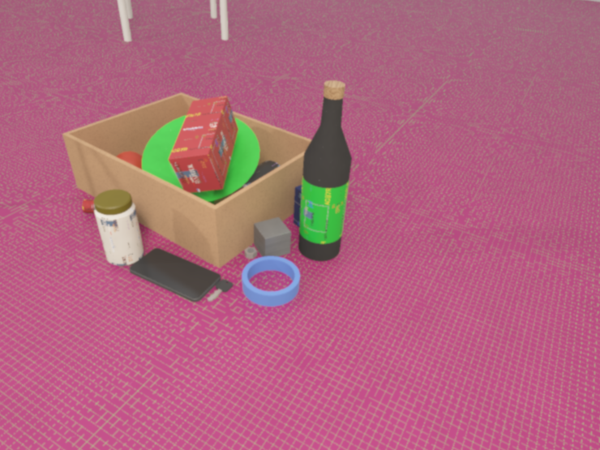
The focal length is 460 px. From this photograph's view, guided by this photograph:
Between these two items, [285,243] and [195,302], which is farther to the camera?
[285,243]

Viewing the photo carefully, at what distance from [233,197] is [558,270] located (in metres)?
0.589

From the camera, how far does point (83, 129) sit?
911 mm

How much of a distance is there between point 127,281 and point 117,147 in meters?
0.376

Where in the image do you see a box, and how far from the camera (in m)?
[204,145], 0.765 m

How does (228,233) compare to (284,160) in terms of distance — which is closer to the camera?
(228,233)

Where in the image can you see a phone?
[175, 274]

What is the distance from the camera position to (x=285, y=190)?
86.1cm

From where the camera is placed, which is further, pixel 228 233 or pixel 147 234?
pixel 147 234

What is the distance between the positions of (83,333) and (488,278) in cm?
65.0

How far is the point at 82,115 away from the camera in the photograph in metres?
1.243

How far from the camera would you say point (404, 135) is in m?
1.243

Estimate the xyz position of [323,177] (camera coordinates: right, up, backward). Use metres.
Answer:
(0.037, 0.072, -0.706)

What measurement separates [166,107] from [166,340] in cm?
60.7

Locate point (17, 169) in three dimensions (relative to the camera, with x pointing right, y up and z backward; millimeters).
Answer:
(-611, 119, -1002)

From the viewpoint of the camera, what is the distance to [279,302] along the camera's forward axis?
0.710 metres

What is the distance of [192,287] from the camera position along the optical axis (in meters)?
0.726

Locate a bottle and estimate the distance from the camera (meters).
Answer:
[325, 181], 0.709 meters

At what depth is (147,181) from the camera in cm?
78.4

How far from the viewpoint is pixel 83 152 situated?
34.29 inches
